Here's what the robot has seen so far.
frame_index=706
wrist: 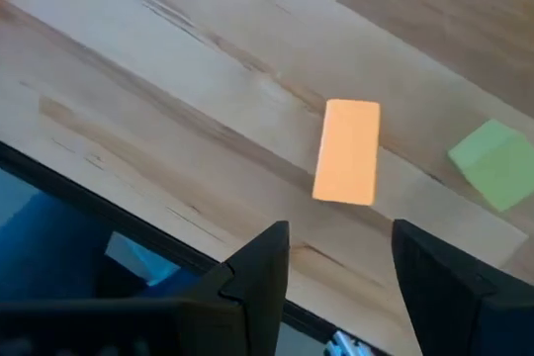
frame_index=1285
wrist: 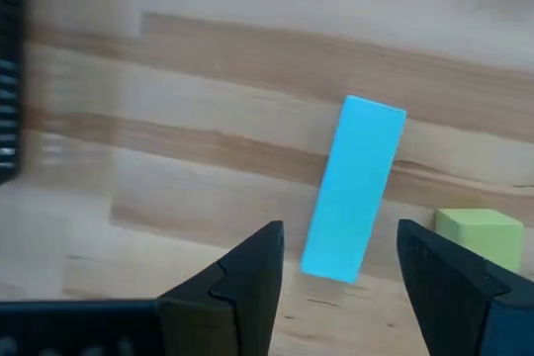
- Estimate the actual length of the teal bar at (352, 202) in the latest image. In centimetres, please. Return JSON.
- {"estimate_cm": 9.1}
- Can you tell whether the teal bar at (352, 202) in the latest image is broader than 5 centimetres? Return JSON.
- {"estimate": false}
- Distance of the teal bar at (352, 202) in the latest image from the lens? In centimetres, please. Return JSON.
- {"estimate_cm": 15.9}
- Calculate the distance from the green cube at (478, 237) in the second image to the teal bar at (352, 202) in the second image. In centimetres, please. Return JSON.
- {"estimate_cm": 6.0}
